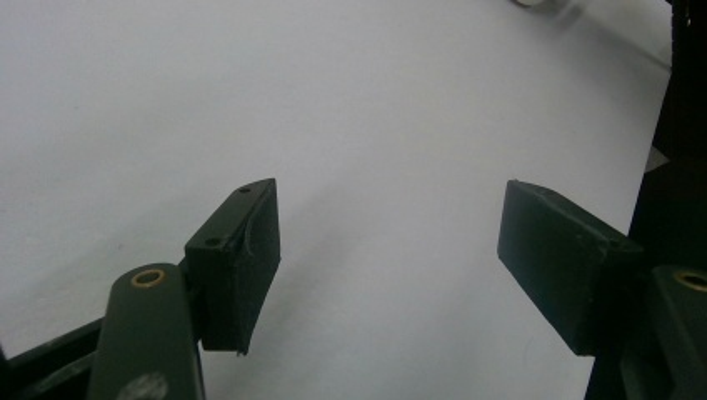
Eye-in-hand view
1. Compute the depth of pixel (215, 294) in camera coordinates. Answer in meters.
0.071m.
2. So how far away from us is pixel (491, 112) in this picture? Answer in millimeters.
236mm.
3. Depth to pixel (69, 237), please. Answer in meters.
0.128m.
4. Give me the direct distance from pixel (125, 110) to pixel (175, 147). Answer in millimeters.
28mm.
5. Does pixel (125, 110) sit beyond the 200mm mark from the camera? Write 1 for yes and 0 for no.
0
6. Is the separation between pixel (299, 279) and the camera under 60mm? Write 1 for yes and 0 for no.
0
